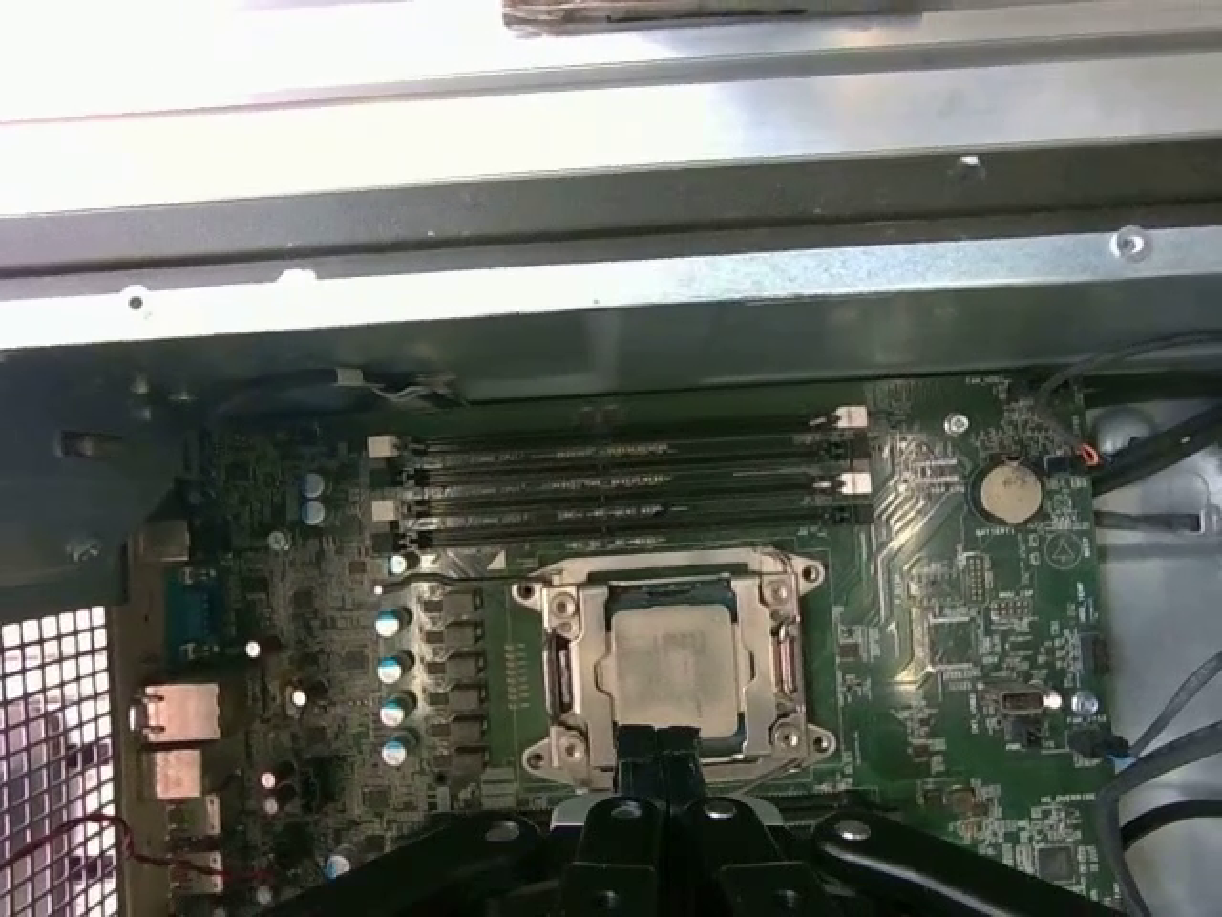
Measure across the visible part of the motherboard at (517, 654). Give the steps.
True size ≈ 30.0 cm
Edges: (171, 665), (1102, 637)
Size in pixels = √((1102 - 171)² + (665 - 637)²) = 931 px
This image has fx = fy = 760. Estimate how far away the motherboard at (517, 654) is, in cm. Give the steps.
Distance = focal length × true size / size in pixels = 760 × 30.0 / 931 = 24.5 cm
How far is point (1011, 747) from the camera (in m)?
0.247
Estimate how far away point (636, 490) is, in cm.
24.9
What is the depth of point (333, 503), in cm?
25.3
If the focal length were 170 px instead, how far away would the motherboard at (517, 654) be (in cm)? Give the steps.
Distance = focal length × true size / size in pixels = 170 × 30.0 / 931 = 5.5 cm
